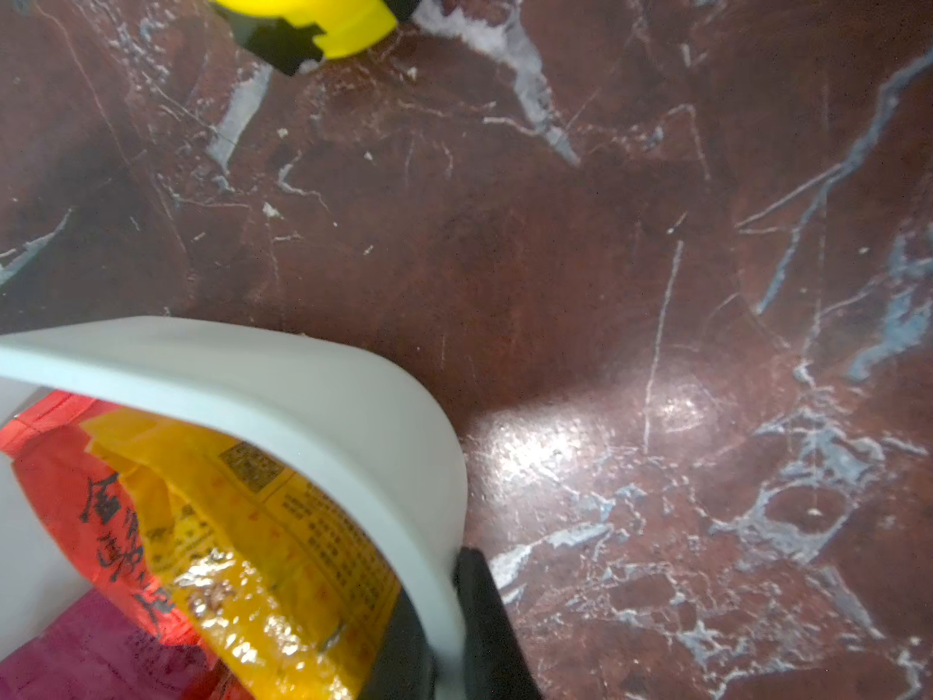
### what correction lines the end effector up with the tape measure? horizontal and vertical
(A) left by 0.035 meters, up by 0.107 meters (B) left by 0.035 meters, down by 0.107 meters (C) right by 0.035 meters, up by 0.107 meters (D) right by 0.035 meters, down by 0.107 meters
(A)

